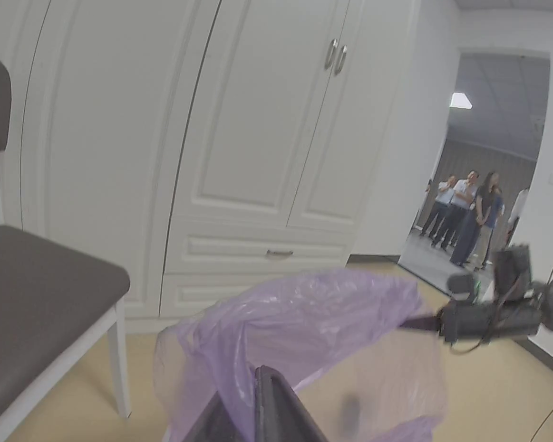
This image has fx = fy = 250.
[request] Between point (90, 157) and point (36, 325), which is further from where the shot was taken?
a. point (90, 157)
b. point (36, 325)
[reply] a
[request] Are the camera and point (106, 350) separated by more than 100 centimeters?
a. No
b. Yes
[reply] a
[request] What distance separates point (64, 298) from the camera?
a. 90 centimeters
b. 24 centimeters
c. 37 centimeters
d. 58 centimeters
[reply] b
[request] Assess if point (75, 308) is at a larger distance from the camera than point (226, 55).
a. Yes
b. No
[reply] b
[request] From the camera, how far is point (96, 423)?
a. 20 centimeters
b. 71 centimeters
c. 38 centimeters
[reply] c
